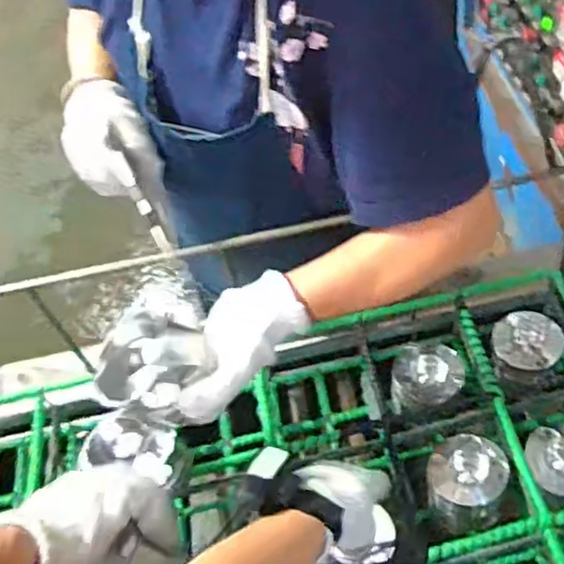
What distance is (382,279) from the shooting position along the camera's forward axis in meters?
0.636

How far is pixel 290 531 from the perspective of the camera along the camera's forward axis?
0.514 m

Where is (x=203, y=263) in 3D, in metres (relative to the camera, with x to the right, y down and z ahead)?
(-0.079, -0.017, 0.766)

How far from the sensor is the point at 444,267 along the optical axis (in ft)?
2.131

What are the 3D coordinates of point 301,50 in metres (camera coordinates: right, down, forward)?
(0.023, -0.199, 0.603)

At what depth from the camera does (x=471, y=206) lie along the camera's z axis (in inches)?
24.34

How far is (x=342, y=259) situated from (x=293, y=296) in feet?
0.194

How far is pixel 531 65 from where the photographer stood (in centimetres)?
113.5

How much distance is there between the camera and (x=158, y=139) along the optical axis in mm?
749

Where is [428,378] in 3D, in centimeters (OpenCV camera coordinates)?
(18.2, 11.9, 78.7)

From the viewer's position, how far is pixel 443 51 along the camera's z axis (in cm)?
59.5

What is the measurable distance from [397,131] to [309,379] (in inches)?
15.70

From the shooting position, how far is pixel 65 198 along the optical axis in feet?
7.753

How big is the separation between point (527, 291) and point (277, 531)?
47.8 centimetres

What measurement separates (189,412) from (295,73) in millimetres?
315

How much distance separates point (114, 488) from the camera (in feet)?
1.847
